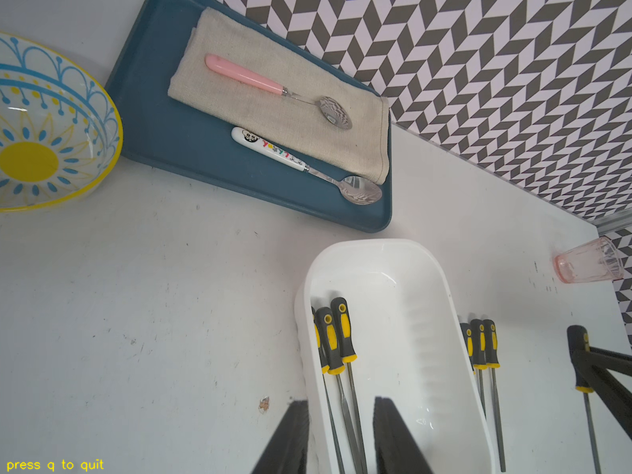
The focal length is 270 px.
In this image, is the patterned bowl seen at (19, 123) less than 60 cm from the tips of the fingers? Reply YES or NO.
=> YES
